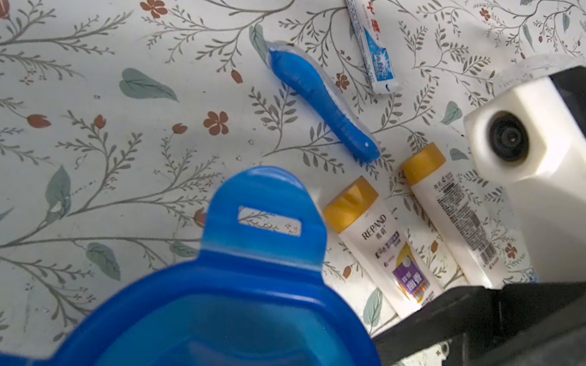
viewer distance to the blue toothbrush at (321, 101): 27.5 centimetres
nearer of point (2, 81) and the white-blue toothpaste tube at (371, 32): point (2, 81)
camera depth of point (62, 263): 21.1 centimetres
